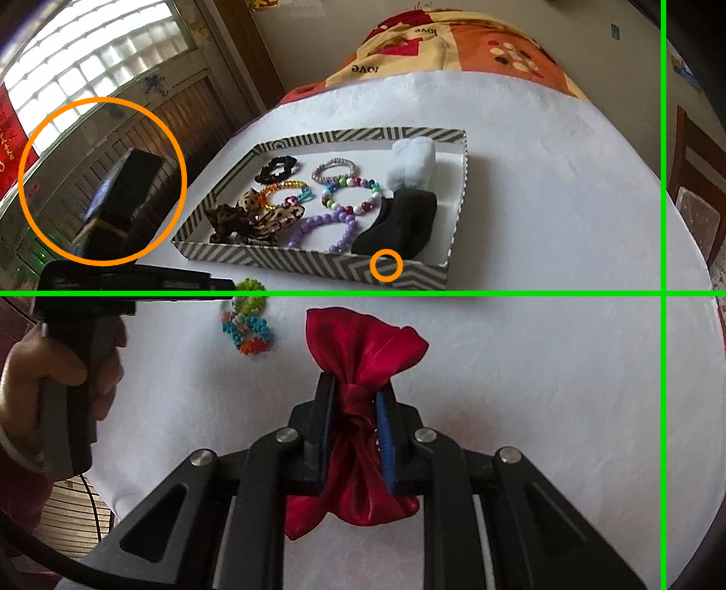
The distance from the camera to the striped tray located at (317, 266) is 9 inches.
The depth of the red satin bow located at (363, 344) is 5 inches.
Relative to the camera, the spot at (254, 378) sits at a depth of 8 inches.
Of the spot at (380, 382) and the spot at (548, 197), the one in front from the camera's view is the spot at (380, 382).
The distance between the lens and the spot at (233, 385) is 8 inches.
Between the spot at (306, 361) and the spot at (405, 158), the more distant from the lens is the spot at (405, 158).
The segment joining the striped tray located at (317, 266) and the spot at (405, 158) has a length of 6 inches.
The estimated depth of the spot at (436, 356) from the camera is 7 inches.
